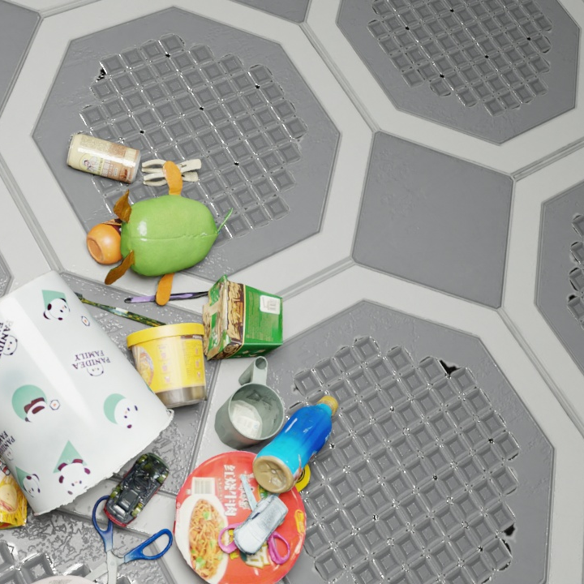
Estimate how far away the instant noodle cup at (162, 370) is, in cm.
111.5
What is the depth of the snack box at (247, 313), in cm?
116.2
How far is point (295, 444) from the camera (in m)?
1.070
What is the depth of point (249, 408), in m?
1.079
